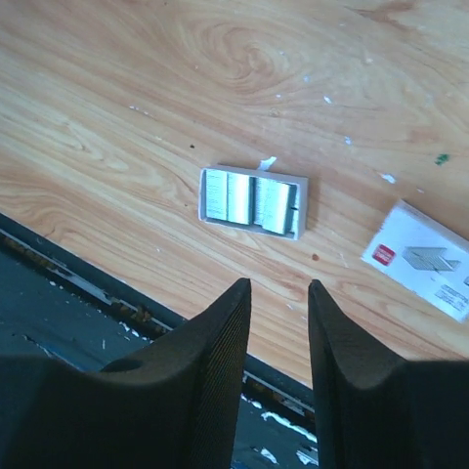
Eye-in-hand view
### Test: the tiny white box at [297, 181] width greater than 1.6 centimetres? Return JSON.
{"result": true}

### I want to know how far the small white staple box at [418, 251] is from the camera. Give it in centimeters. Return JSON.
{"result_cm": 18.7}

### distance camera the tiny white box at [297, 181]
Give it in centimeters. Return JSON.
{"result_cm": 20.5}

